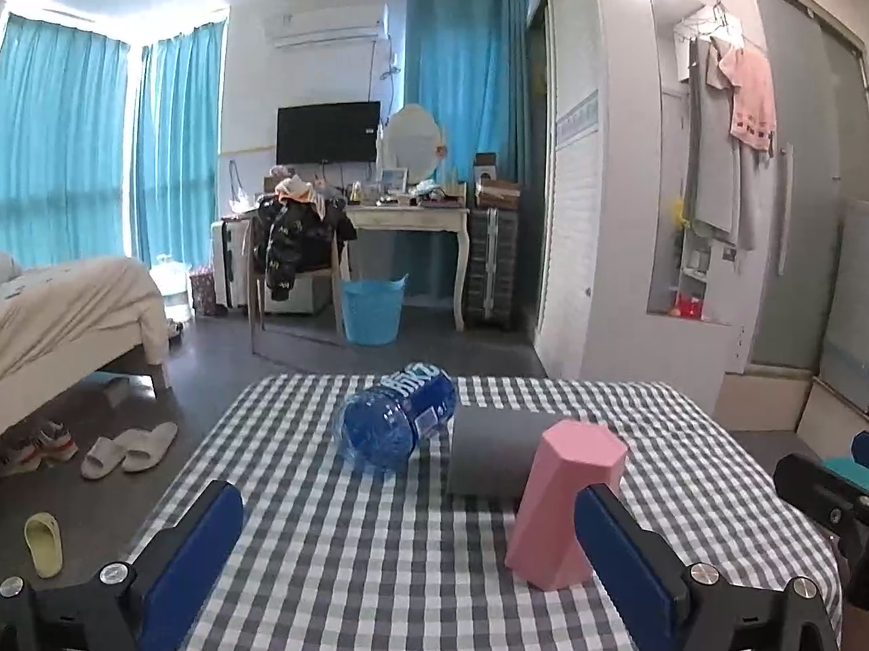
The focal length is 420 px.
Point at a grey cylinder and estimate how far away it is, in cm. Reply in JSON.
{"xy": [494, 458], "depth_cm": 29.0}
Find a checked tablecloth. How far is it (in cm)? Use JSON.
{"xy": [389, 583], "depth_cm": 24.0}
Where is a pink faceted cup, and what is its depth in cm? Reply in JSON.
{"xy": [562, 505], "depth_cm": 21.5}
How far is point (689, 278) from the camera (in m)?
1.150
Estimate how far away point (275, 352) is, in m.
2.073
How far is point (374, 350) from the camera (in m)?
2.117
